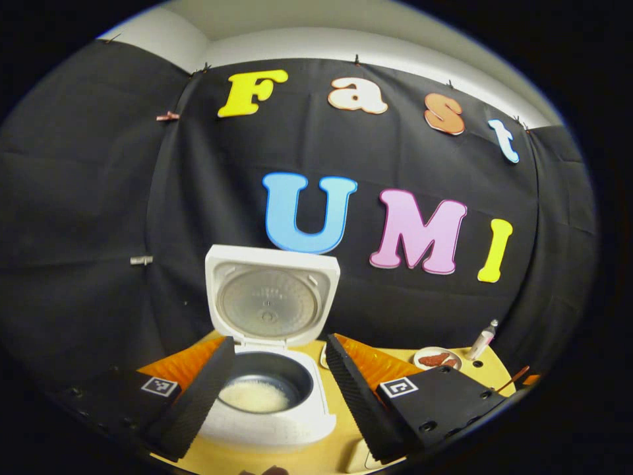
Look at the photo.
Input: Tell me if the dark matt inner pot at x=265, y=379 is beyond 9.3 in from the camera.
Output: Yes
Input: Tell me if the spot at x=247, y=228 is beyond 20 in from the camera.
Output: Yes
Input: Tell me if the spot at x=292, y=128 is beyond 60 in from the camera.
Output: No
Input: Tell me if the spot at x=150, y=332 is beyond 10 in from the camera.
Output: Yes
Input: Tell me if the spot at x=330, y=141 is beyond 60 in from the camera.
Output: No
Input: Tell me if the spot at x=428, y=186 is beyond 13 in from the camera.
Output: Yes
